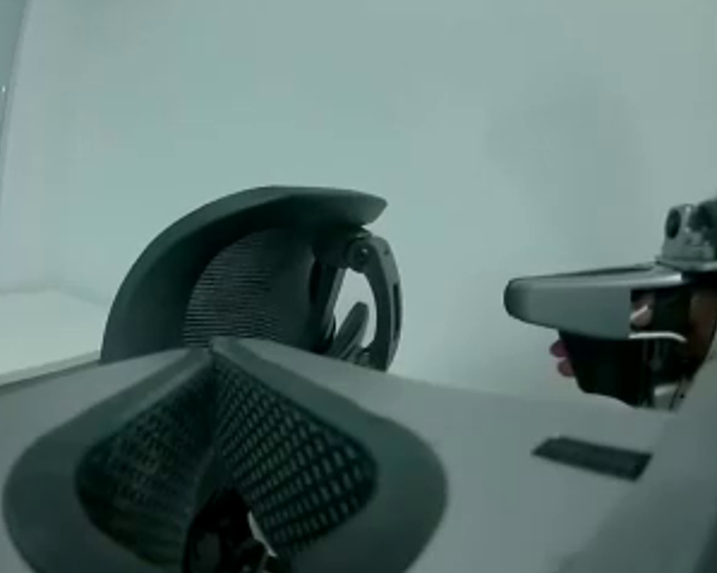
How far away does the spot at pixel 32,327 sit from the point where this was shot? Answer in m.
0.667m.

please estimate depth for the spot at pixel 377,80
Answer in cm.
74.0cm.

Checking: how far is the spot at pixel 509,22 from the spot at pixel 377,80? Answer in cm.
31.5cm.

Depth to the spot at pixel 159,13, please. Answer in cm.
79.8cm.

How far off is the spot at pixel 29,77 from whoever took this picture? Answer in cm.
72.6cm.

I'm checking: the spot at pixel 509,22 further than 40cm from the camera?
Yes.

